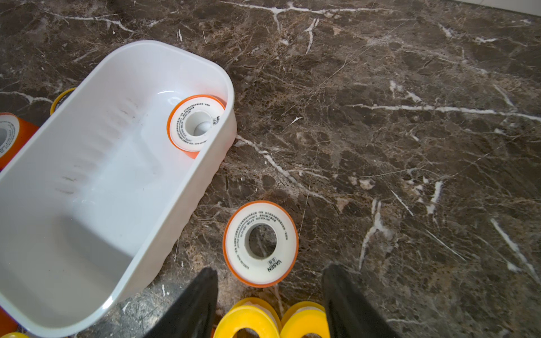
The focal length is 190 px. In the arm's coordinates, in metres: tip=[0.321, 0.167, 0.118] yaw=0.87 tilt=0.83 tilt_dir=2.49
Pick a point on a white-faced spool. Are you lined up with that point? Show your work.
White-faced spool: pixel (261, 244)
Going straight down, the gripper lands at: (275, 262)
Offset right in the image ~ -0.016 m
Offset up in the image ~ 0.014 m
Image right, in the arm's axes = (cos(yaw), sin(yaw)) = (cos(0.87), sin(0.87)) = (0.645, 0.764)
Image up, in the arm's axes = (-sin(yaw), cos(yaw)) = (-0.764, 0.645)
Move = offset right * image right + offset up * image up = -0.016 * (0.645, 0.764) + 0.014 * (-0.764, 0.645) = (-0.021, -0.003) m
Target = tip + move = (0.321, 0.167) + (-0.021, -0.003) = (0.300, 0.164) m
Length of the move = sqrt((-0.021)**2 + (-0.003)**2) = 0.021 m
Lined up (within 0.02 m)? 0.021 >= 0.02, so no
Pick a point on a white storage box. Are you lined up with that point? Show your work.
White storage box: pixel (96, 164)
Going straight down, the gripper lands at: (275, 262)
Offset right in the image ~ -0.220 m
Offset up in the image ~ 0.097 m
Image right, in the arm's axes = (cos(yaw), sin(yaw)) = (cos(0.87), sin(0.87)) = (0.645, 0.764)
Image up, in the arm's axes = (-sin(yaw), cos(yaw)) = (-0.764, 0.645)
Move = offset right * image right + offset up * image up = -0.220 * (0.645, 0.764) + 0.097 * (-0.764, 0.645) = (-0.216, -0.106) m
Target = tip + move = (0.321, 0.167) + (-0.216, -0.106) = (0.105, 0.061) m
Length of the move = sqrt((-0.216)**2 + (-0.106)**2) = 0.241 m
Lined up (within 0.02 m)? 0.241 >= 0.02, so no
